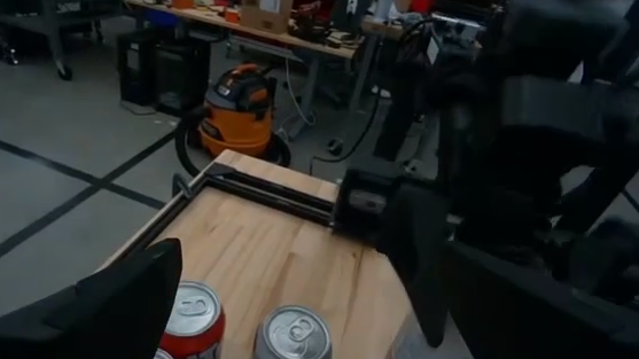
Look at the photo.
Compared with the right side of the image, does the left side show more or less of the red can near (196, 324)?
more

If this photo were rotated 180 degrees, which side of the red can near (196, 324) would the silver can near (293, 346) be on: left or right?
left

